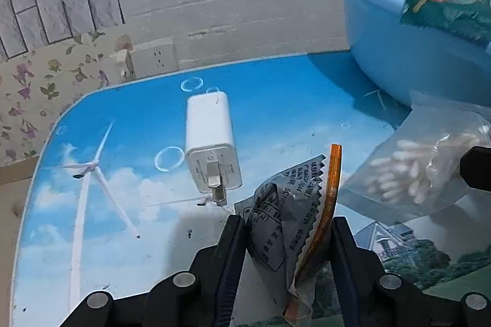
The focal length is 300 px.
Prompt: how long the white charger is?
1) 1.3 in
2) 5.2 in
3) 2.5 in
Response: 3)

